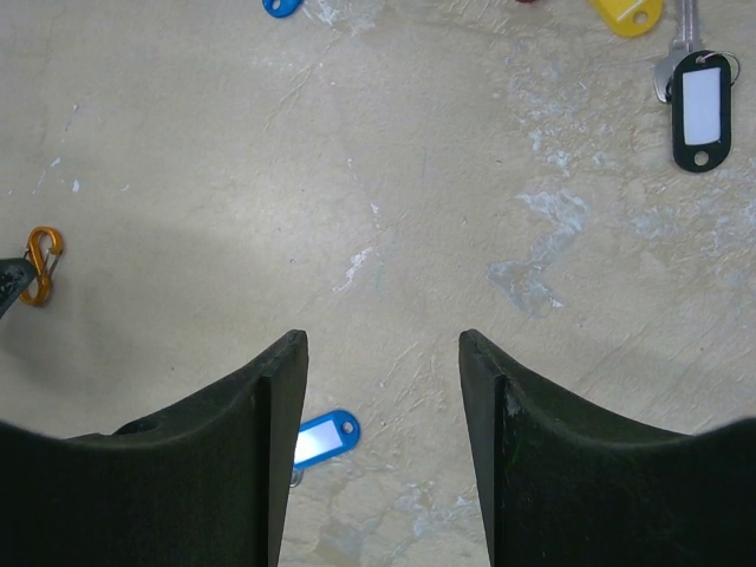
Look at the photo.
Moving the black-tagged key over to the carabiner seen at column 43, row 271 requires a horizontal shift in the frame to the left.
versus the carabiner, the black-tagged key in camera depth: closer
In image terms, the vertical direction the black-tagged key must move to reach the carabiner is down.
